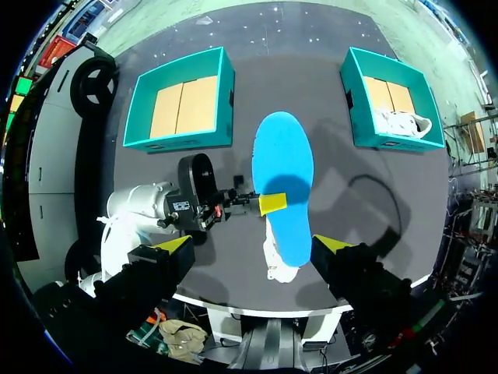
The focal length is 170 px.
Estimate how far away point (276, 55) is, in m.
0.494
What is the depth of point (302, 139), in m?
0.216
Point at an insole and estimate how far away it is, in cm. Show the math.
Position in the image: (285, 187)
Opposite edges: (254, 189), (310, 189)
Apparent size = 310 − 254 = 56 px
Actual size ≈ 8.1 cm
Distance from the camera = focal length × actual size / apparent size = 170 × 8.1 / 56 = 24.6 cm
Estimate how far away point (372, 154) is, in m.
0.438
